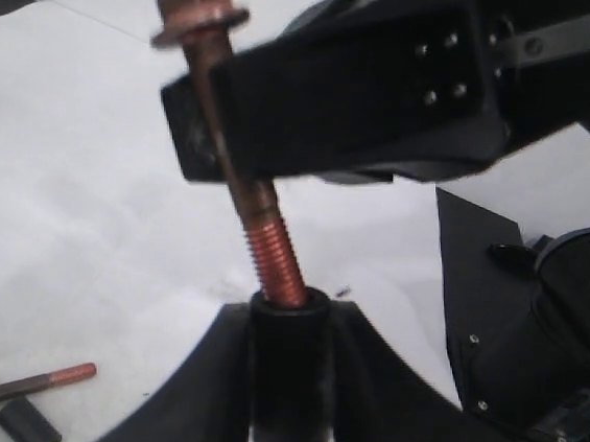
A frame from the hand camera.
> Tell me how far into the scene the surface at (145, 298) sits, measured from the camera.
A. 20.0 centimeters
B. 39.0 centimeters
B
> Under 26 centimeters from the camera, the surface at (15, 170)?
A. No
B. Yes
A
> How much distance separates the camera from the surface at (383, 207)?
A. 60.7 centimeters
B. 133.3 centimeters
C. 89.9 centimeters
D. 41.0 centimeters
A
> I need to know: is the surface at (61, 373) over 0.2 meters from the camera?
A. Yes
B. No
A
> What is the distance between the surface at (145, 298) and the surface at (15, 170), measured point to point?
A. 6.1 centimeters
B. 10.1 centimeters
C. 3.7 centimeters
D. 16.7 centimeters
D
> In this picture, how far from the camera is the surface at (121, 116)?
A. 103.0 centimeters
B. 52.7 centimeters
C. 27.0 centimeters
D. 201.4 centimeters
B
